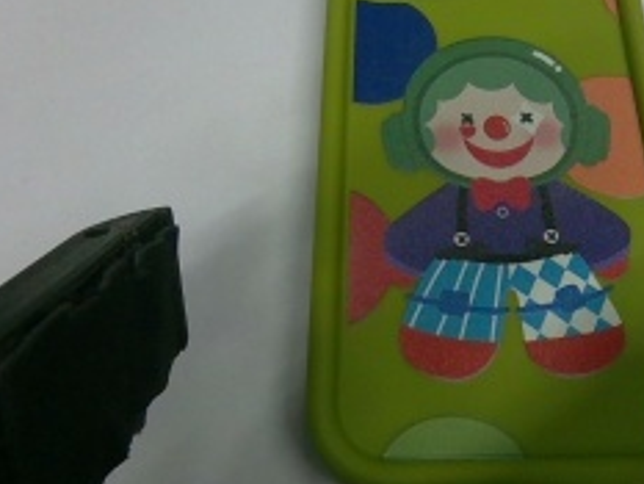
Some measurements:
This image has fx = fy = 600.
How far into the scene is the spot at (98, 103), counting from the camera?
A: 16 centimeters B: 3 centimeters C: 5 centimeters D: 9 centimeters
A: 16 centimeters
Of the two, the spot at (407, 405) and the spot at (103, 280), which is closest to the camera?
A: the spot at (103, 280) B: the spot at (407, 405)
A: the spot at (103, 280)
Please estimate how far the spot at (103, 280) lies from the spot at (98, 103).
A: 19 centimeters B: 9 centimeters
B: 9 centimeters
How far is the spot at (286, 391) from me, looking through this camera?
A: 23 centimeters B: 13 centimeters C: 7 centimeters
B: 13 centimeters
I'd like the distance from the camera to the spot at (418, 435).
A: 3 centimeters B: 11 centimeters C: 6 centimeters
B: 11 centimeters
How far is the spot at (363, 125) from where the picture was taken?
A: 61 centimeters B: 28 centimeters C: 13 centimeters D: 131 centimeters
C: 13 centimeters
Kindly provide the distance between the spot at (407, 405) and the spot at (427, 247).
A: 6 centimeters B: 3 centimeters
B: 3 centimeters
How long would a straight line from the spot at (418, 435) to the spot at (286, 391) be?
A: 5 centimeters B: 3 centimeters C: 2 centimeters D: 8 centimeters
B: 3 centimeters
